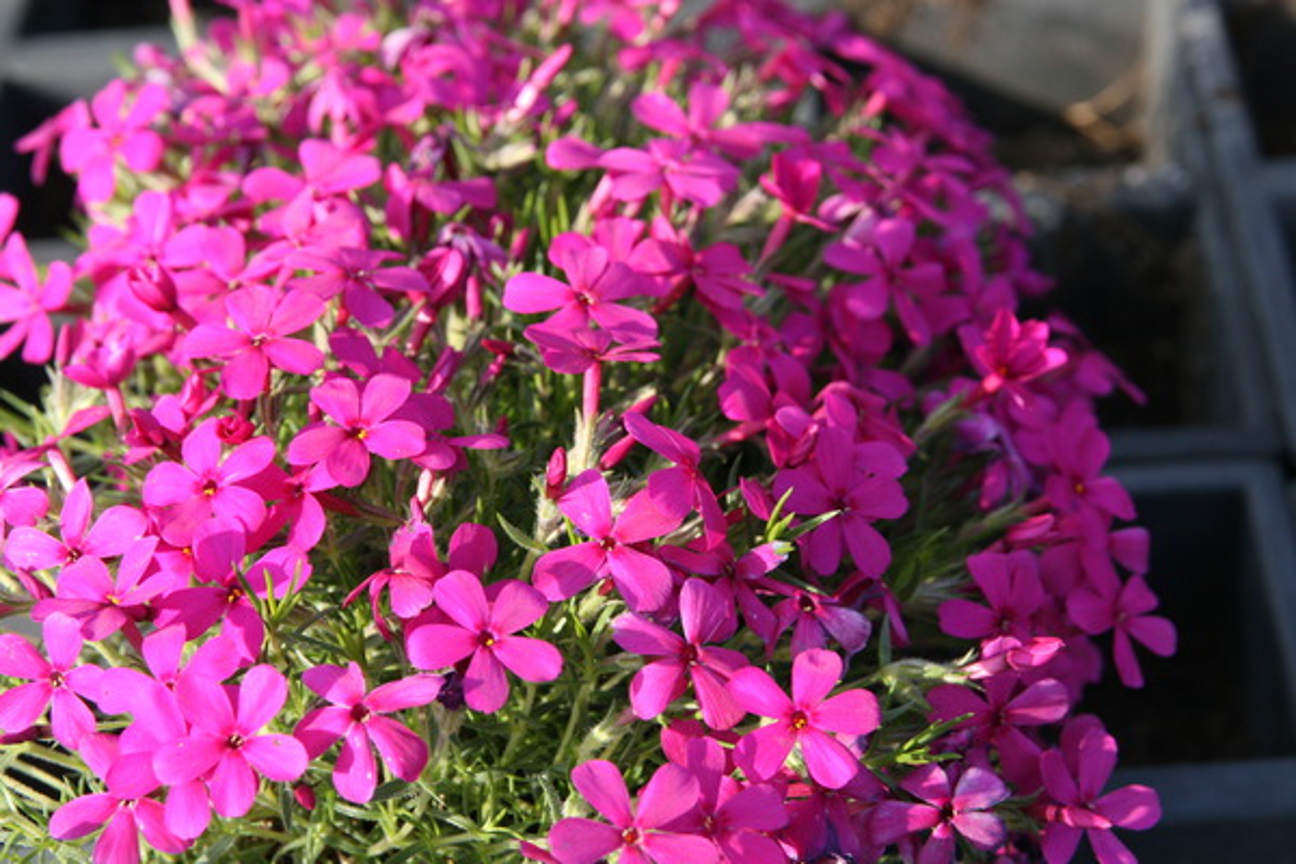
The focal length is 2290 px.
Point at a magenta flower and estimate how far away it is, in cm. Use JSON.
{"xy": [232, 739], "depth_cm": 31.8}
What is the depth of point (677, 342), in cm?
41.9
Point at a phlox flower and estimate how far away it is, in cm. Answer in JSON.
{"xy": [484, 638], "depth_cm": 32.3}
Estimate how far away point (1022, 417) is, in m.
0.397
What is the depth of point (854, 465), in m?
0.356
